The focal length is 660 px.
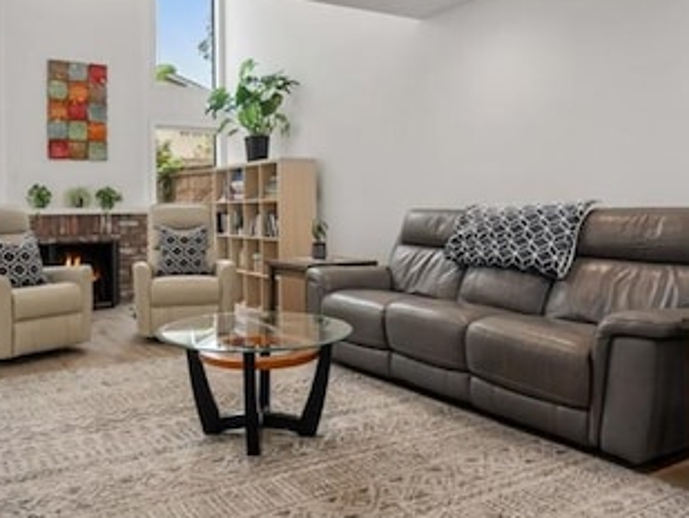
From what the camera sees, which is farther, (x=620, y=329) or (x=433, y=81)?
(x=433, y=81)

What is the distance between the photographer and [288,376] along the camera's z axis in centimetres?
394

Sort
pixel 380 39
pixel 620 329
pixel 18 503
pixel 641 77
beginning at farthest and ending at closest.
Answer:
pixel 380 39, pixel 641 77, pixel 620 329, pixel 18 503

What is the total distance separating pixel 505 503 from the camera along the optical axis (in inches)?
94.1

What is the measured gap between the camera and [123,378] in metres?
3.77

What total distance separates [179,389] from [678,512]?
7.54 feet

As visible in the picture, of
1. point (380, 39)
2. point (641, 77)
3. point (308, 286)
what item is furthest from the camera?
point (380, 39)

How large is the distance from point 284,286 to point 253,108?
184cm

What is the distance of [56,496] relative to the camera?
2.27 m

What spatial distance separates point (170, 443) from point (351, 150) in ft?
11.0

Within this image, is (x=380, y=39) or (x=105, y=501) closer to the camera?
(x=105, y=501)

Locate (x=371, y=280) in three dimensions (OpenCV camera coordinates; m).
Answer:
(0.15, 0.12, 4.38)

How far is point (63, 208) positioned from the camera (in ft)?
20.7

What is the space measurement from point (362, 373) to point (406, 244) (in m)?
1.03

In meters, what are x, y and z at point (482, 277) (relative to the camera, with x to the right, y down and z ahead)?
(0.76, 0.09, 3.92)

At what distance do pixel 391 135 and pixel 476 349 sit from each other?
246 centimetres

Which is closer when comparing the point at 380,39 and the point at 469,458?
the point at 469,458

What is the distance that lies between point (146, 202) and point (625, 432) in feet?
17.8

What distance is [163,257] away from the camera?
496 cm

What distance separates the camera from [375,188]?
17.5 feet

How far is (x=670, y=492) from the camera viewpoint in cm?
257

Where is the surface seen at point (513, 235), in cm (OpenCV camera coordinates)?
(92, -15, 381)

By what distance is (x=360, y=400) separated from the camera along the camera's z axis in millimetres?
3469
